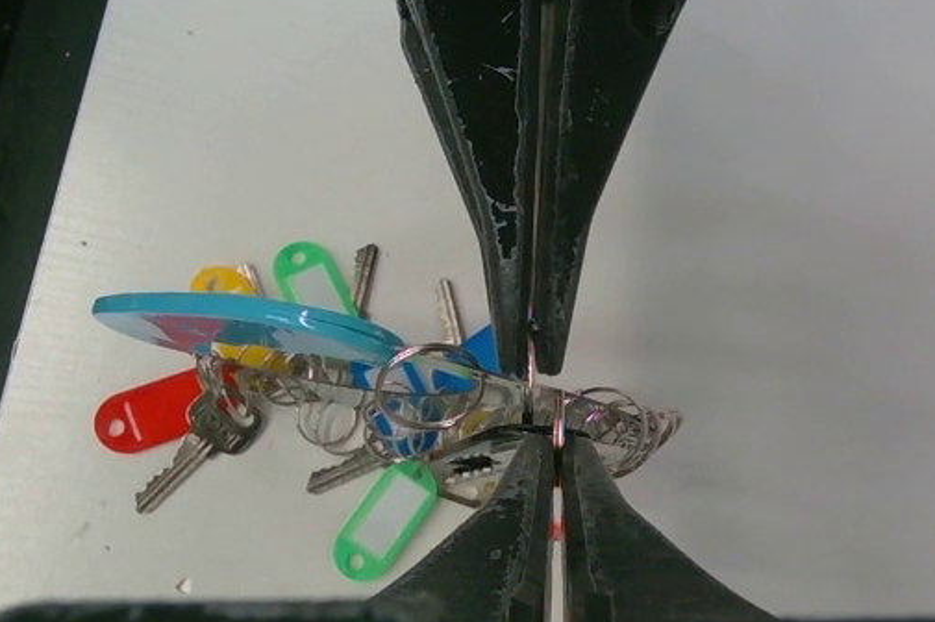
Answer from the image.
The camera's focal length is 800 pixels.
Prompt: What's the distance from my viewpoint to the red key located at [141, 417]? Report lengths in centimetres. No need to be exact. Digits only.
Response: 28

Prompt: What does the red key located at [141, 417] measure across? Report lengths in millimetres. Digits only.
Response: 22

